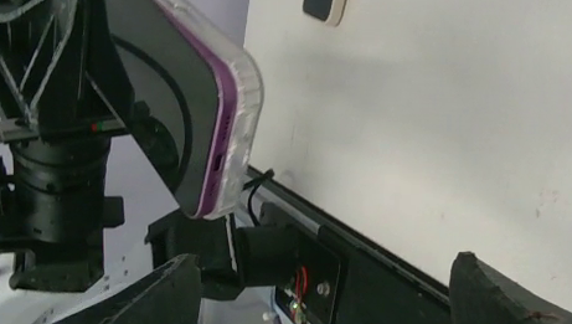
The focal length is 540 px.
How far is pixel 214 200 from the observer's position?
20.6 cm

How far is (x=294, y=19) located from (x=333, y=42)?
11.0 cm

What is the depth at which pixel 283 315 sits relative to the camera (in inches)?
22.51

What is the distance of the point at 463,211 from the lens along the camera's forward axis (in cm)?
34.6

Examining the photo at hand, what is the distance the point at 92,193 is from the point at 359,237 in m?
0.220

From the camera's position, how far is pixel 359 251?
45.9cm

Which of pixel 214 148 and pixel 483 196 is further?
pixel 483 196

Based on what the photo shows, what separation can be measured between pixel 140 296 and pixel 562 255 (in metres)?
0.244

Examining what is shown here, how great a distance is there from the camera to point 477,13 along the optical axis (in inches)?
13.84

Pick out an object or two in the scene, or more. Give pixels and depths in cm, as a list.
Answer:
- phone (137, 51): 23.3 cm

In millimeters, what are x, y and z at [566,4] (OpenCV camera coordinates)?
(154, -87, 287)

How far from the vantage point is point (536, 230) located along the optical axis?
0.291m

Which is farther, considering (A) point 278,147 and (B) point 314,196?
(A) point 278,147

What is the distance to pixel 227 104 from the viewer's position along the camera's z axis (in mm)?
180

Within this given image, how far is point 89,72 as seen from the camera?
27.6 cm

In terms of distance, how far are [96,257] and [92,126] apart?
0.139 meters

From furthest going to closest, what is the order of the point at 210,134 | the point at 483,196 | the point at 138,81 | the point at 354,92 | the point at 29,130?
the point at 354,92, the point at 483,196, the point at 29,130, the point at 138,81, the point at 210,134

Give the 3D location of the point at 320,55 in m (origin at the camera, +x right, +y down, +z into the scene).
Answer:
(0.037, -0.109, 0.557)
